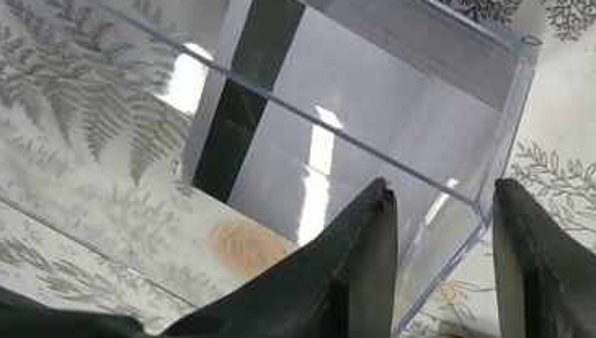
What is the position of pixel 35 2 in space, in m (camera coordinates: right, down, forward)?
(-0.088, -0.057, 0.259)

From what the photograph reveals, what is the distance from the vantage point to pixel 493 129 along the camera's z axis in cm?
16.5

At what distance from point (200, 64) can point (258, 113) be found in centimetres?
5.1

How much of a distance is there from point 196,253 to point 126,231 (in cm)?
3.5

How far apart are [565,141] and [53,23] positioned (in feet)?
0.59

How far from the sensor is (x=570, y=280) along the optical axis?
8.6 centimetres

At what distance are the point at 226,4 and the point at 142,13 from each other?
3.3 cm

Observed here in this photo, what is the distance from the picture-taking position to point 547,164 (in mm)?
206

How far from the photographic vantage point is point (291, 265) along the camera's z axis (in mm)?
101

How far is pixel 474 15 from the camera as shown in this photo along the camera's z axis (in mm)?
184

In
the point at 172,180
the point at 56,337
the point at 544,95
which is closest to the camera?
the point at 56,337

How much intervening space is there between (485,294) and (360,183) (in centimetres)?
9.0

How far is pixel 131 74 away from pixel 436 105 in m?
0.13

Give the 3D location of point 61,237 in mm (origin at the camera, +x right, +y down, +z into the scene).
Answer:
(-107, 31, 361)

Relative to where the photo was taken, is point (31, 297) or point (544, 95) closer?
point (544, 95)

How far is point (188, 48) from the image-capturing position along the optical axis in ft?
0.77

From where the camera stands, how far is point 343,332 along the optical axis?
8.2 centimetres

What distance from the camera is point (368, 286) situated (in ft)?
0.34

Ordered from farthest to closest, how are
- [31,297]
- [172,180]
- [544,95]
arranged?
1. [31,297]
2. [172,180]
3. [544,95]

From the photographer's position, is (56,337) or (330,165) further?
(330,165)

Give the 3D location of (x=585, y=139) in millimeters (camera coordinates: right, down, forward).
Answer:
(83, -8, 194)

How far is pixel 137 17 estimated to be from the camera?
0.792 feet
